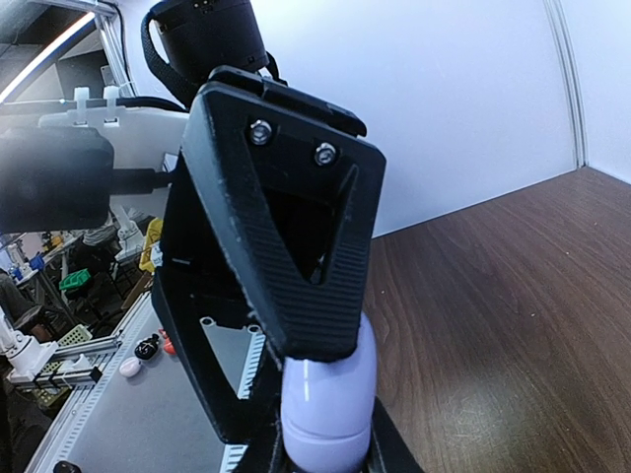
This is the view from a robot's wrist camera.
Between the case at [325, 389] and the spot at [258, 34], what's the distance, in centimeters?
About 17.4 cm.
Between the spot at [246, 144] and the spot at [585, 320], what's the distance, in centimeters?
About 43.8 cm.
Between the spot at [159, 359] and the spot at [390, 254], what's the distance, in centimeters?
About 49.8 cm.
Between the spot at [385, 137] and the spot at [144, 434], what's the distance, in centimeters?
About 71.1 cm.
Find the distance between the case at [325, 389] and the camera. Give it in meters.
The camera is 0.061 m from the case at [325, 389].
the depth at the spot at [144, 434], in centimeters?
Looks like 39.7 cm.
